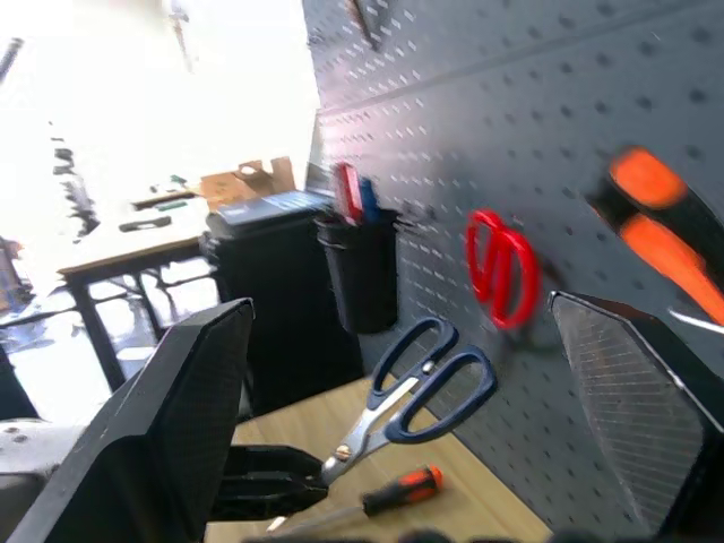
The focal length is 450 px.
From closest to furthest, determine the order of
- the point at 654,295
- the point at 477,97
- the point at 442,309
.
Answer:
1. the point at 654,295
2. the point at 477,97
3. the point at 442,309

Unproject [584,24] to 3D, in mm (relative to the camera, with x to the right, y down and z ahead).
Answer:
(121, -133, 237)

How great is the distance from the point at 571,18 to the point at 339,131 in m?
0.417

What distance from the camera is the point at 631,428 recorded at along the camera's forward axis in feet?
0.249

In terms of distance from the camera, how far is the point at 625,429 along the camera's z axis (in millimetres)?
78

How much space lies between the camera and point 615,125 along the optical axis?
0.233m

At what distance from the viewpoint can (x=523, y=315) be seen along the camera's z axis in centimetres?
32.4

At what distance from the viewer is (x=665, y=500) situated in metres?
0.067

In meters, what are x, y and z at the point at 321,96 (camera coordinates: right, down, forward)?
(-0.055, -0.262, 0.663)

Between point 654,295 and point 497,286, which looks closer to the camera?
point 654,295

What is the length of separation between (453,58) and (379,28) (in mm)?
141

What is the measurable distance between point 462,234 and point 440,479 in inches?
9.83

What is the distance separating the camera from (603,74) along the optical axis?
232 millimetres

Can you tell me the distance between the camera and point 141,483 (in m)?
0.062

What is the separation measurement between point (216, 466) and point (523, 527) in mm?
398

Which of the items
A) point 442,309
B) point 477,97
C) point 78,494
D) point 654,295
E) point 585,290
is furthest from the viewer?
point 442,309

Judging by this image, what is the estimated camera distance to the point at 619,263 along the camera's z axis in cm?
24.7

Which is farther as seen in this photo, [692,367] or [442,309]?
[442,309]

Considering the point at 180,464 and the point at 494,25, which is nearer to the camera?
the point at 180,464

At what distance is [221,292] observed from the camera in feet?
2.898

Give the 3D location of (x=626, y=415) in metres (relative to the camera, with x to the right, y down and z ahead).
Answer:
(0.047, 0.025, 0.078)

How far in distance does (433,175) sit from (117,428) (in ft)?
1.282

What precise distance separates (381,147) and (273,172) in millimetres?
989
